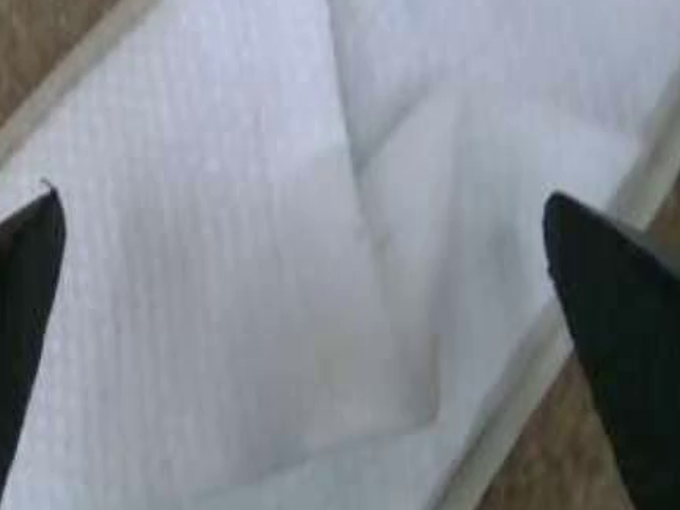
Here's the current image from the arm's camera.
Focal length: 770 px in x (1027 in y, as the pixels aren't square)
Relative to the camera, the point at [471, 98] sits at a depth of 173 millimetres.
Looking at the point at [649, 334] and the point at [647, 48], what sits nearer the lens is the point at [649, 334].
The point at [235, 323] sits 169 millimetres from the camera.
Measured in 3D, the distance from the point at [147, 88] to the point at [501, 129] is 79 millimetres.
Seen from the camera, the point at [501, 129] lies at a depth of 172 millimetres.
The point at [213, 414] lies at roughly 169 millimetres from the camera.
